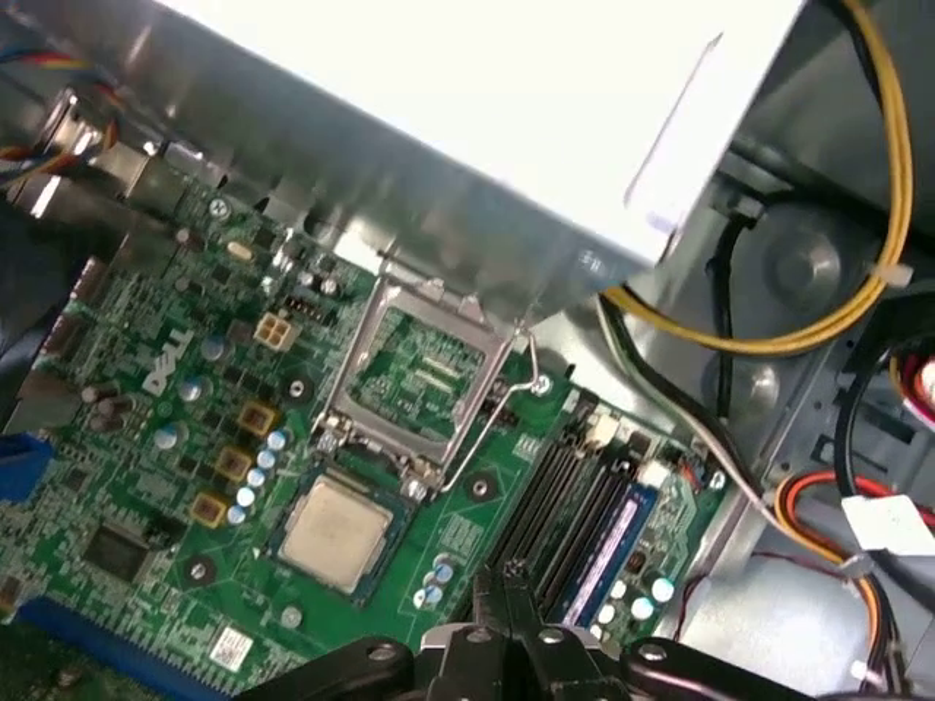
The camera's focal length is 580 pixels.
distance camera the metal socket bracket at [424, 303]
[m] 0.183
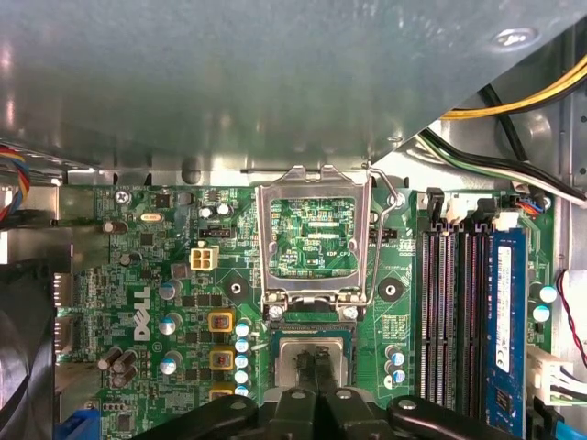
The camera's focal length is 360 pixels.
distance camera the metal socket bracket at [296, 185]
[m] 0.150
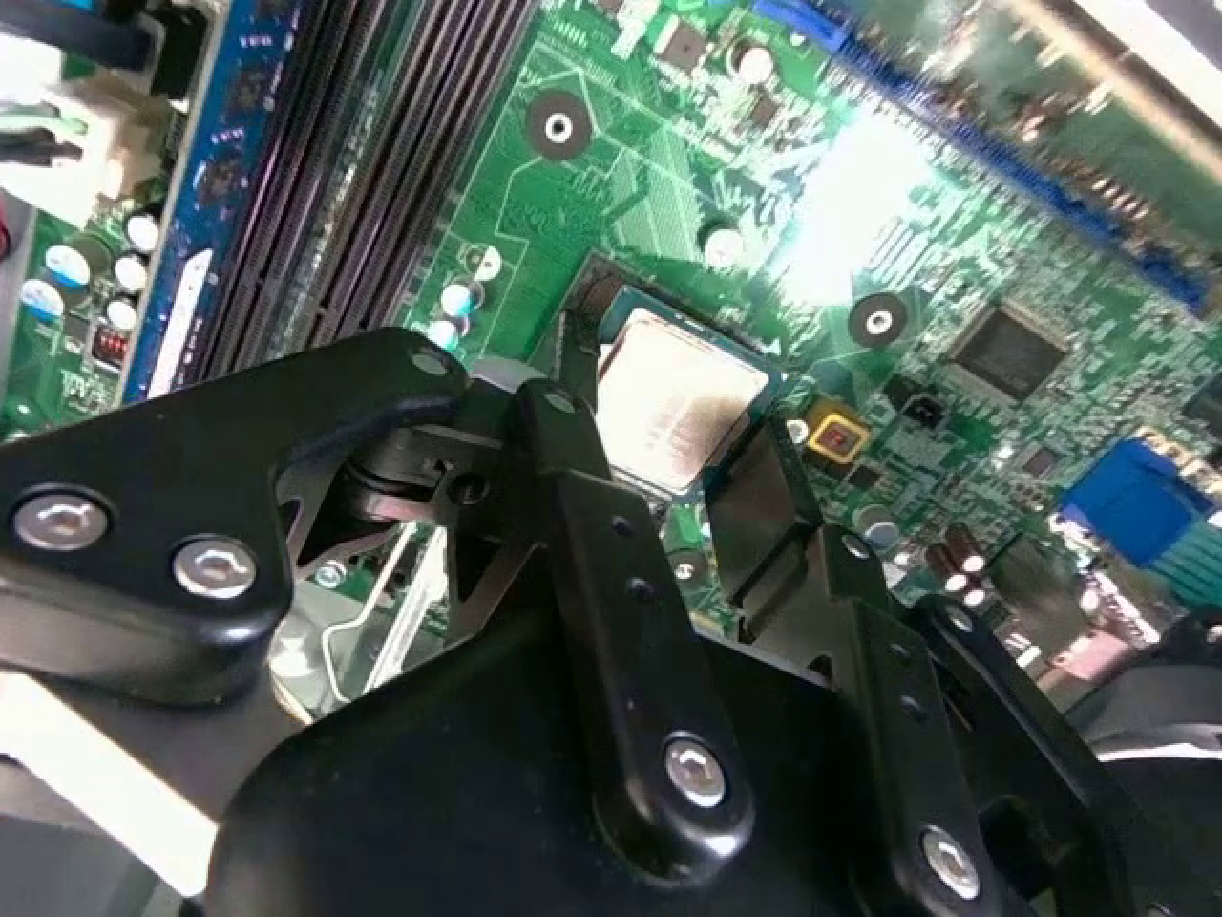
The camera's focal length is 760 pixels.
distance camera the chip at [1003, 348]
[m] 0.158
